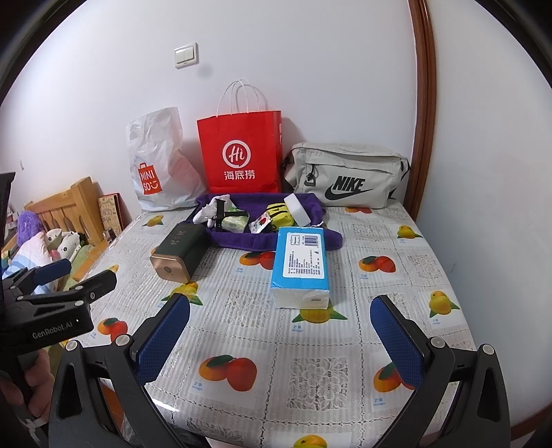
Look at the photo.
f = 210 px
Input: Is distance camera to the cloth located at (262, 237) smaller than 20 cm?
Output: no
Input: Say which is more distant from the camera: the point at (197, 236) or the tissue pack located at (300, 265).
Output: the point at (197, 236)
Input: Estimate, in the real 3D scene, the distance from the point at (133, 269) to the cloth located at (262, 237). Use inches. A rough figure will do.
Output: 13 in
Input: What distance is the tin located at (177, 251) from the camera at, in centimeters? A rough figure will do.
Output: 37 cm
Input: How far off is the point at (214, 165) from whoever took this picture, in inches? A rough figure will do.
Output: 24 in
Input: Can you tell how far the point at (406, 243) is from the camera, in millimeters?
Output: 464 mm
